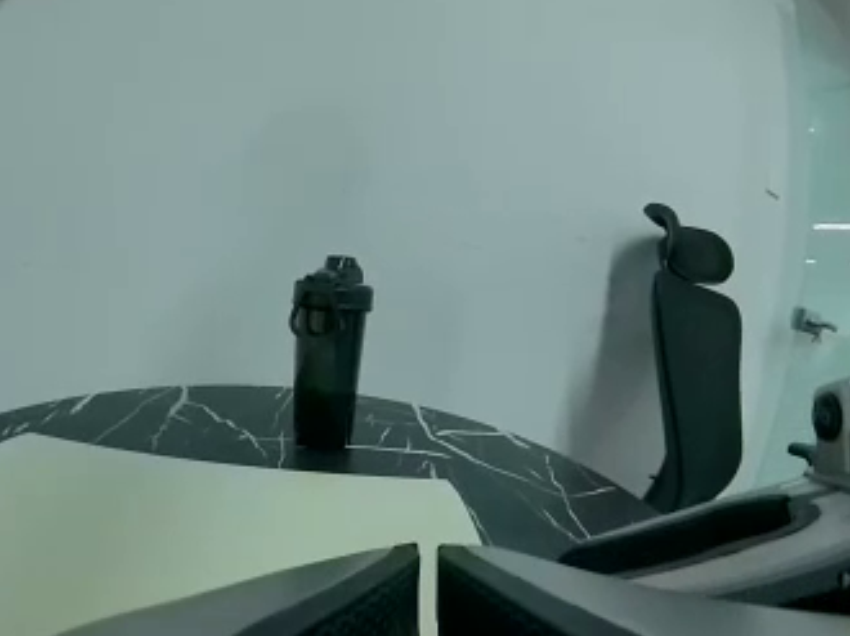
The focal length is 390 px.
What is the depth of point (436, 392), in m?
0.870
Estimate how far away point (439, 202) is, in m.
0.793
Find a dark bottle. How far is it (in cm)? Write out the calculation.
Position in the image: (325, 354)
Opposite edges: (295, 348), (359, 358)
Apparent size = √((359 - 295)² + (358 - 348)²) = 65 px
Real size ≈ 6.6 cm
Distance = focal length · real size / apparent size = 390 · 6.6 / 65 = 39.6 cm
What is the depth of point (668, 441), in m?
0.647
